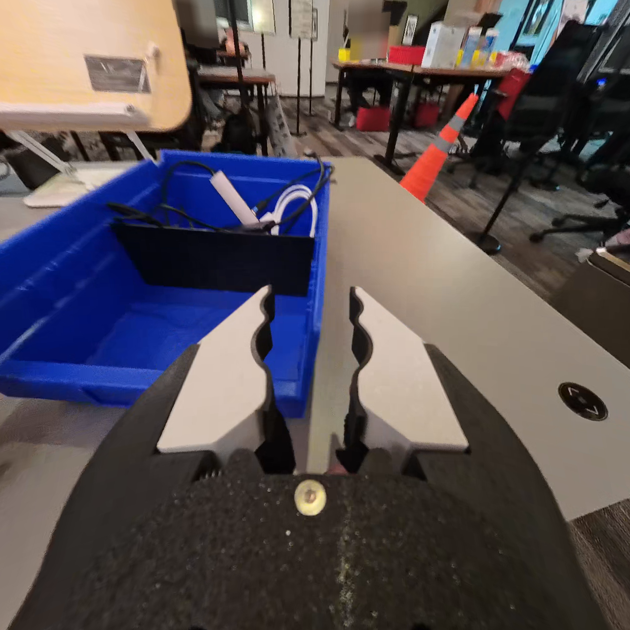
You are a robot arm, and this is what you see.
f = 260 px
<question>Point 438,332 vs point 629,350: is the first one farther from the camera? (Y/N)</question>
<answer>N.</answer>
<question>Can you tell how far point 256,61 is from the camera? Roughly is fine.</question>
<answer>Depth: 4.55 meters.</answer>
<question>Need depth of point 86,3 from the camera. Roughly is fine.</question>
<answer>0.33 meters, roughly.</answer>
